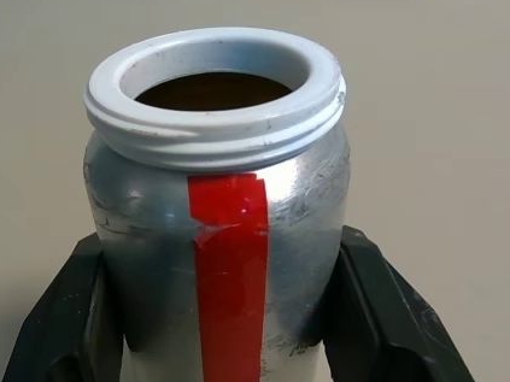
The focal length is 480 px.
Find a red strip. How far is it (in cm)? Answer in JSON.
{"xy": [228, 205], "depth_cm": 7.9}
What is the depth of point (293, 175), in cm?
8.0
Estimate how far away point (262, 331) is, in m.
0.093
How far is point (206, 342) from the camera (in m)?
0.094
